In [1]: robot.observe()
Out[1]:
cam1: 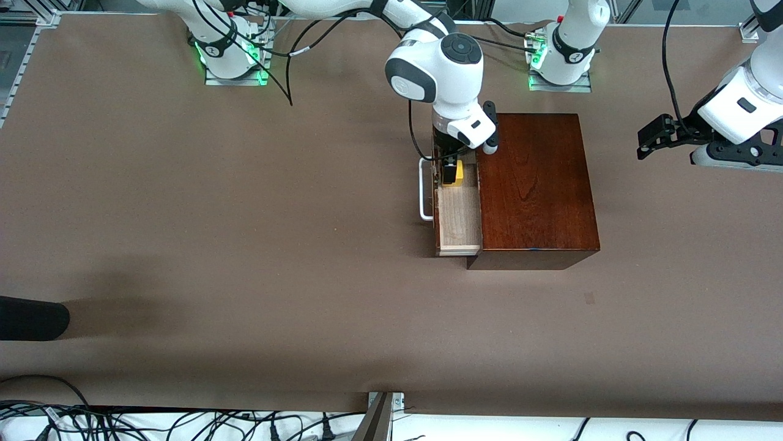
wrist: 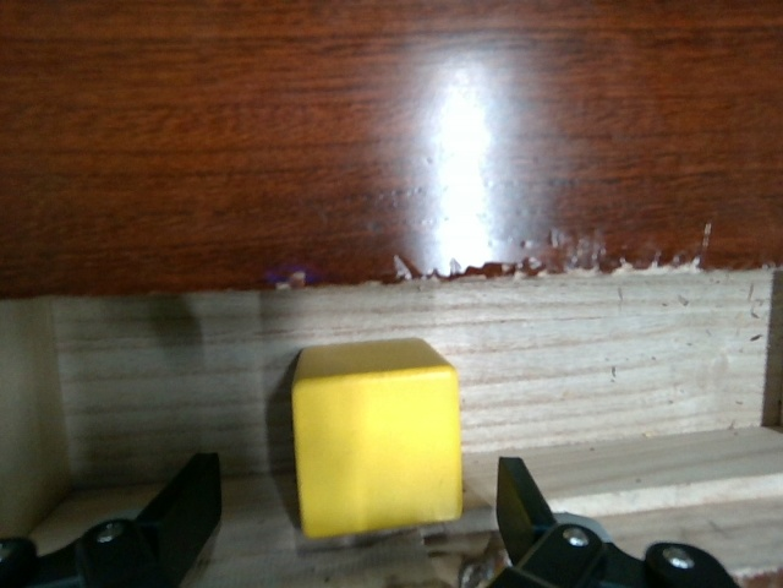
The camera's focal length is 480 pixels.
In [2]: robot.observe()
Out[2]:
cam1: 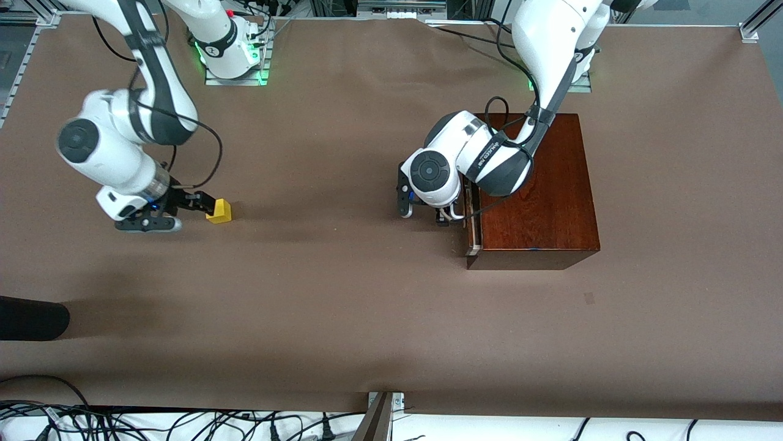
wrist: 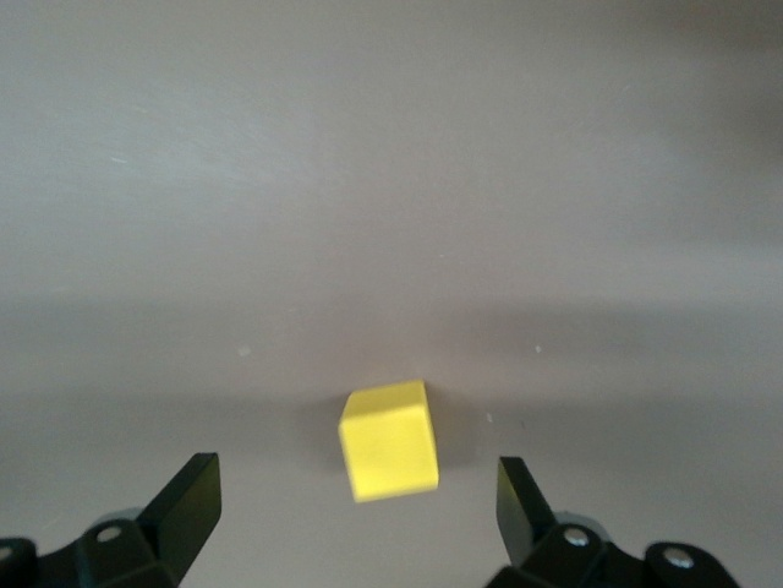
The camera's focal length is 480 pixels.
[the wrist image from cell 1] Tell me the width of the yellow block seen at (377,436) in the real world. roughly 51 millimetres
